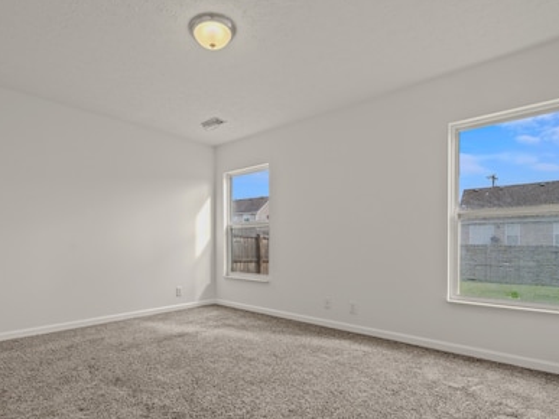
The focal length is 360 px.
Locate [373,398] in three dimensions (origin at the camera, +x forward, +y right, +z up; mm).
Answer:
(2264, 588, -1218)

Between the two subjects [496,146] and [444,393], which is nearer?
[444,393]

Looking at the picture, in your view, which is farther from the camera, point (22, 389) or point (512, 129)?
point (512, 129)

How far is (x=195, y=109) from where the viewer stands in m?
4.21

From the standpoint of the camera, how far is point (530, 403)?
2.28 m

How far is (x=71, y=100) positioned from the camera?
12.6ft

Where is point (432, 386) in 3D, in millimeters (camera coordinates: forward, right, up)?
(2489, 1041, -1236)

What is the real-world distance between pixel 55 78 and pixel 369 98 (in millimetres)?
3145

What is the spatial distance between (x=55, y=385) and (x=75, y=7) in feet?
8.39

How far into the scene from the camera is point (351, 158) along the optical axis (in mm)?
4185

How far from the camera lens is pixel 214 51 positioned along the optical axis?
3.01 metres

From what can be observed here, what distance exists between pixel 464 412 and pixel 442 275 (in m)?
1.50

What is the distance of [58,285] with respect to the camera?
3.70m

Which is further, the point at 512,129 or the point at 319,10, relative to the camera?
the point at 512,129

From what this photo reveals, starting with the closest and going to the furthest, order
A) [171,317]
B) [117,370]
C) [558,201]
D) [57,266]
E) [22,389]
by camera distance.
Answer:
[22,389], [117,370], [558,201], [57,266], [171,317]

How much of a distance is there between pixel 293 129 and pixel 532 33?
8.07 ft

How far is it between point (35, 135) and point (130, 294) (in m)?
2.11

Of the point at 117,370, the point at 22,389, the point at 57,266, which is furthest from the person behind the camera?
the point at 57,266

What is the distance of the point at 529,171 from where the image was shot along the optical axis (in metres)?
3.20

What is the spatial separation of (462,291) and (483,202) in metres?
0.81

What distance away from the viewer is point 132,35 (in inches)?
107

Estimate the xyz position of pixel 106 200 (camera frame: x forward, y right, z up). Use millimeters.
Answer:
(4228, -2139, 100)

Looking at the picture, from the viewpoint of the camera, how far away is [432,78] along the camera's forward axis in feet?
12.0
